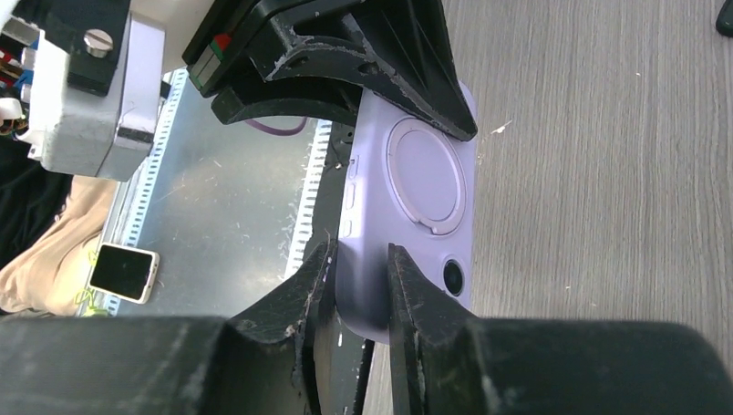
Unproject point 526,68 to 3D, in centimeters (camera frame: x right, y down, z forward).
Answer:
(16.6, -14.4, 40.6)

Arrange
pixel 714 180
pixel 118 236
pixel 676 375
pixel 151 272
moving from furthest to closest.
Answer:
pixel 118 236 > pixel 151 272 > pixel 714 180 > pixel 676 375

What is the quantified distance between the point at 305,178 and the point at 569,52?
32.9cm

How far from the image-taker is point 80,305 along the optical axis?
0.689 metres

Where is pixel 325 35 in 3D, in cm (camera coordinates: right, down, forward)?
(-1.4, -6.1, 14.0)

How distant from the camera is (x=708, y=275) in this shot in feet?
0.954

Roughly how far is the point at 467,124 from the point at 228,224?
445mm

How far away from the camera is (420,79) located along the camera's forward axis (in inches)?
7.08

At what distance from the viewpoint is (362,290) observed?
14.0 centimetres

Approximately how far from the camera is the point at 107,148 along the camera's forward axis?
104 mm

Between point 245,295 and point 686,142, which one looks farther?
point 245,295

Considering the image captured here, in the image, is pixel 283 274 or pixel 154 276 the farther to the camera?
pixel 154 276

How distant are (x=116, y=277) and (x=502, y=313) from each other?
60.7cm

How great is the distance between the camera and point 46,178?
0.901 meters

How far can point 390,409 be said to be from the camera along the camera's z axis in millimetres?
384

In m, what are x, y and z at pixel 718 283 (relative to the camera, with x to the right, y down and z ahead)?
(0.262, 0.056, 0.287)

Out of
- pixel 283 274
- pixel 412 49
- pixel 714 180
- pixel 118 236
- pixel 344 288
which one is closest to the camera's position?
pixel 344 288

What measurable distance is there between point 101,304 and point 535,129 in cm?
71.2

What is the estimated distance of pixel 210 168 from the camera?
2.027ft

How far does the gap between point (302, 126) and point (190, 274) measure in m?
0.272

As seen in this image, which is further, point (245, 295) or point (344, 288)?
point (245, 295)

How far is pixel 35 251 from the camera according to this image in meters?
0.834
